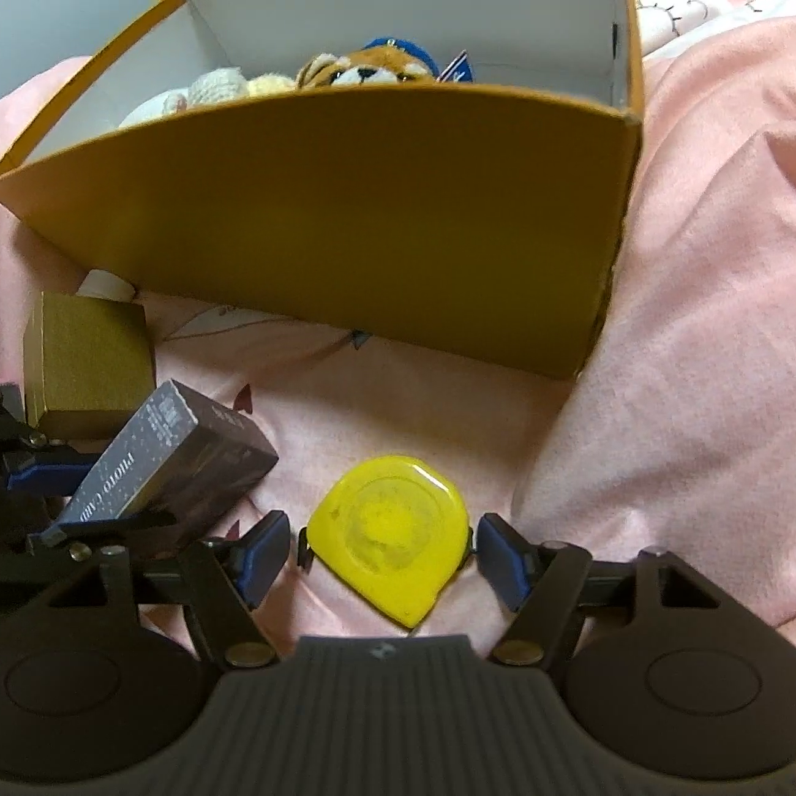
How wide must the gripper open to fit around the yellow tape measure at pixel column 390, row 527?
52 millimetres
